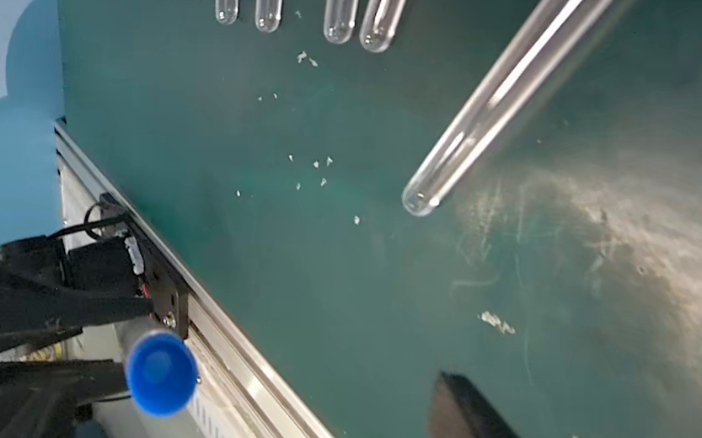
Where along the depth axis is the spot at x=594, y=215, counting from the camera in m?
Estimated at 0.207 metres.
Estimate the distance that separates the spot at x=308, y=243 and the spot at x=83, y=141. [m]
roughly 0.419 metres
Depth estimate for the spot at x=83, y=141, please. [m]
The camera is 0.616 metres from the spot at x=83, y=141.
